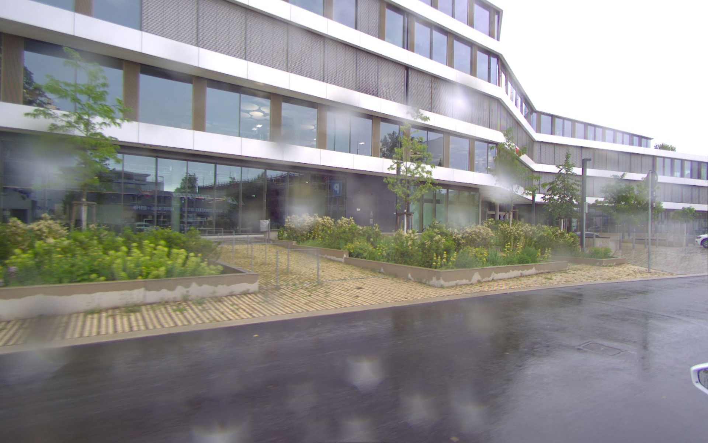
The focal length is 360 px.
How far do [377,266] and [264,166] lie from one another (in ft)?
53.5

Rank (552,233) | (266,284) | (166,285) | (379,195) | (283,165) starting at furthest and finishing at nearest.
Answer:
(379,195)
(283,165)
(552,233)
(266,284)
(166,285)

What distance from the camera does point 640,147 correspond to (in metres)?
60.2

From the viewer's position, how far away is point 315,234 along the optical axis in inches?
660

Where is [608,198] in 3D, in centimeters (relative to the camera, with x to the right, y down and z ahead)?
(2370, -229, 3415)

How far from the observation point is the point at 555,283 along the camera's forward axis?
907 cm

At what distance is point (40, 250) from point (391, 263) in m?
8.00

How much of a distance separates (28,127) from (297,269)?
53.8 feet

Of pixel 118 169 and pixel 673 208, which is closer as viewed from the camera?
pixel 118 169

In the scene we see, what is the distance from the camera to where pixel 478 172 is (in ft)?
113

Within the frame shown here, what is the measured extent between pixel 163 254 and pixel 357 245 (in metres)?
6.24

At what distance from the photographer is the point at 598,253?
14080 mm

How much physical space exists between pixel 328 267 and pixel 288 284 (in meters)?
2.50

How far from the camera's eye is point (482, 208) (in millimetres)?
51251

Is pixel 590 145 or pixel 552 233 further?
pixel 590 145

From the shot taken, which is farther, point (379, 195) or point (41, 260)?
point (379, 195)

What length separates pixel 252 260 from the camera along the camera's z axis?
1106 centimetres

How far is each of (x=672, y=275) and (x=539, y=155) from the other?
4770cm

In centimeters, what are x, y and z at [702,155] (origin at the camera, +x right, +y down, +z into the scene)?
(6255, -1191, 6573)

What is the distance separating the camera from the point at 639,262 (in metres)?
13.3

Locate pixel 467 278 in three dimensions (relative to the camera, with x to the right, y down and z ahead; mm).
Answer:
(2780, 1293, 9081)

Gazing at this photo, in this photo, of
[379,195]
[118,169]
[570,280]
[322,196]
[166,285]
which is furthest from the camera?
[322,196]

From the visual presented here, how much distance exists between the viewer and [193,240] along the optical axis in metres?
8.36
